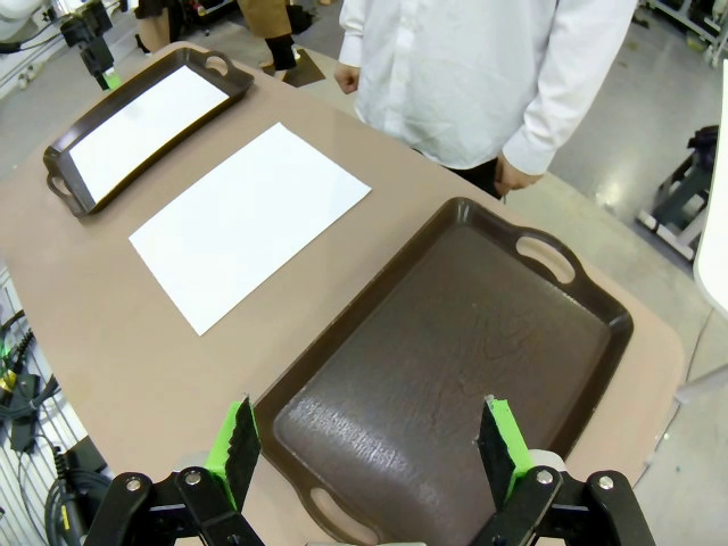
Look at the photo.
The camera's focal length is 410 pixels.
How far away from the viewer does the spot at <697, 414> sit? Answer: Approx. 121.0 cm
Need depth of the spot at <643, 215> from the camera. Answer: Approx. 161.6 cm
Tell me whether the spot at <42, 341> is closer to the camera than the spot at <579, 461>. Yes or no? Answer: No
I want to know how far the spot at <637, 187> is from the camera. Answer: Approx. 173.1 cm
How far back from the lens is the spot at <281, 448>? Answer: Approx. 39.8 cm
